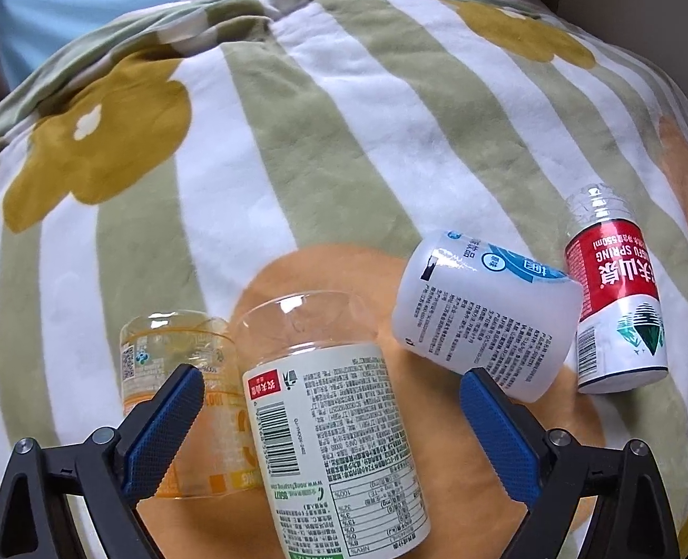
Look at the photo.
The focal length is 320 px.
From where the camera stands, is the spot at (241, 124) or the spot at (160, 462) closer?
the spot at (160, 462)
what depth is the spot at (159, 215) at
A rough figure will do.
199 mm
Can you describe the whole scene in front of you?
Several plastic bottles or containers, some with their tops apparently cut off, lie on a soft fabric with green and white stripes and large flower shapes. Two black gripper fingers with blue pads reach in from the bottom of the view. A patch of light blue shows in the top left corner.
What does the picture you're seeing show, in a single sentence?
It shows a gripper with blue-padded fingers above a group of plastic bottles and containers resting on a striped, flower-patterned fabric.
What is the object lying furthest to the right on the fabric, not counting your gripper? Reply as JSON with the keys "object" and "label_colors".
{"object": "plastic bottle", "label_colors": ["red", "white"]}
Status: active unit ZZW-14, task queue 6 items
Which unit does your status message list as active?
The active unit is ZZW-14.
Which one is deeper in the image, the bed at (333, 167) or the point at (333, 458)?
the bed
